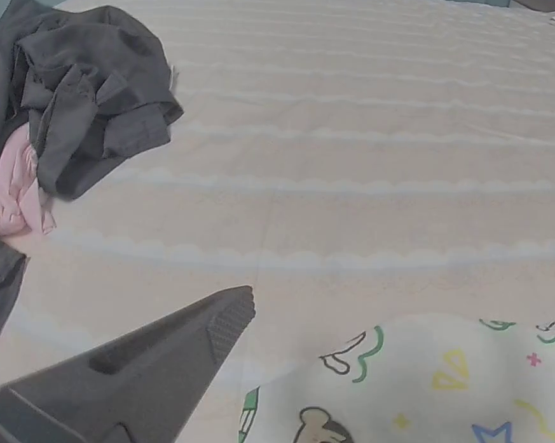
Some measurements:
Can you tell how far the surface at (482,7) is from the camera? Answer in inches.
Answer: 28.7 in
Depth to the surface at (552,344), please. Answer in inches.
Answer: 5.3 in
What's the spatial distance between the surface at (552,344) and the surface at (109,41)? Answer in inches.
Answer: 18.4 in
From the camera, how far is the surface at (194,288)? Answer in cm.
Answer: 24.1 cm
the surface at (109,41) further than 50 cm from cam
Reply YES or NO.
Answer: NO
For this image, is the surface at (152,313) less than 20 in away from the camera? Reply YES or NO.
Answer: YES
